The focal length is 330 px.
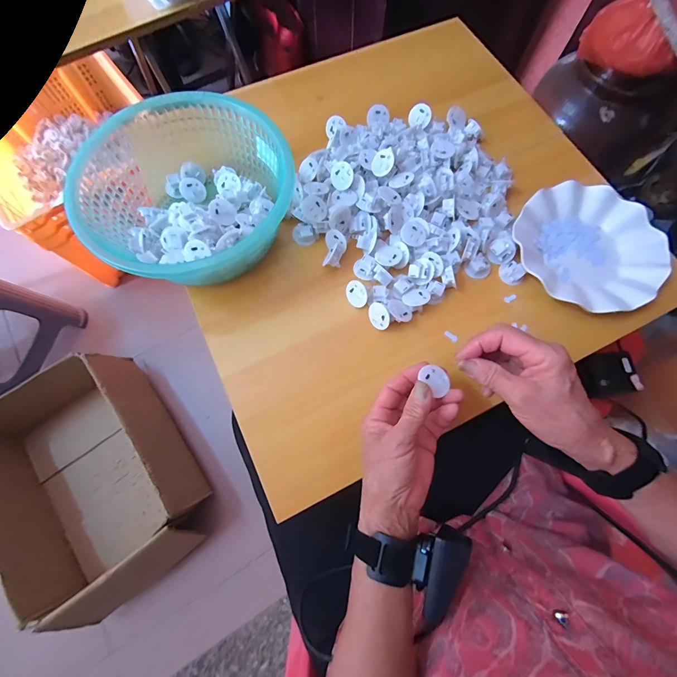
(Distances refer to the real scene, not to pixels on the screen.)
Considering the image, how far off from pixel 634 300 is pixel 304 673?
0.586 meters

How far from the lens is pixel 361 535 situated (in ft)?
0.967

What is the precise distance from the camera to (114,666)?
696 millimetres

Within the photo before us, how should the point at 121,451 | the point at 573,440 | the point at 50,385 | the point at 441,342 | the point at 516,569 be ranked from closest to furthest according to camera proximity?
the point at 573,440
the point at 516,569
the point at 441,342
the point at 50,385
the point at 121,451

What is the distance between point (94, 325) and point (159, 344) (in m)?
0.212

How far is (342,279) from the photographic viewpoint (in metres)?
0.424

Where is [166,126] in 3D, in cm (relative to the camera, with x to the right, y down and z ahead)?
(-21.5, -26.5, 41.1)

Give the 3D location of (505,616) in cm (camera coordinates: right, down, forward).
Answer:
(13.3, 22.1, 26.2)

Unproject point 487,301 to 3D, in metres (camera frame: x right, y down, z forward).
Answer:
(0.189, -0.047, 0.420)

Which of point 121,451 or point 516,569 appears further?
point 121,451

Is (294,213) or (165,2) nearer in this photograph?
(294,213)

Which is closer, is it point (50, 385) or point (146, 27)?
point (146, 27)

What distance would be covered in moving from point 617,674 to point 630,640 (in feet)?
0.108

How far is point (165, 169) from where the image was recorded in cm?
44.4

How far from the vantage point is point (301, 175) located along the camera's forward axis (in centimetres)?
45.4

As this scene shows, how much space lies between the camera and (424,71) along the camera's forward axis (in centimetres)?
52.8

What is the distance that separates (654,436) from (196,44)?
77.07 inches

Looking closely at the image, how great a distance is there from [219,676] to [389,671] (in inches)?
27.44

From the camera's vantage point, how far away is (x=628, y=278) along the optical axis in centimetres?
41.8

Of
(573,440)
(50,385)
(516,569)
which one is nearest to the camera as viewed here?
(573,440)

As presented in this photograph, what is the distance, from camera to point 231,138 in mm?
430

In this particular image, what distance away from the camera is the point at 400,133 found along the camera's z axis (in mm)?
479

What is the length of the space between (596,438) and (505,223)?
0.294 metres
